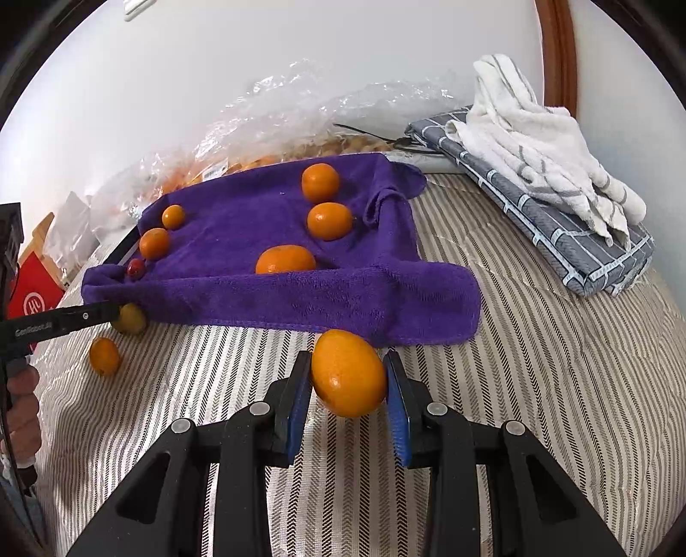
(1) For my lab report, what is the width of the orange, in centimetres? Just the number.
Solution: 3.0
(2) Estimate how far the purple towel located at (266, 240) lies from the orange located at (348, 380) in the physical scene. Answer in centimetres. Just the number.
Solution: 17.1
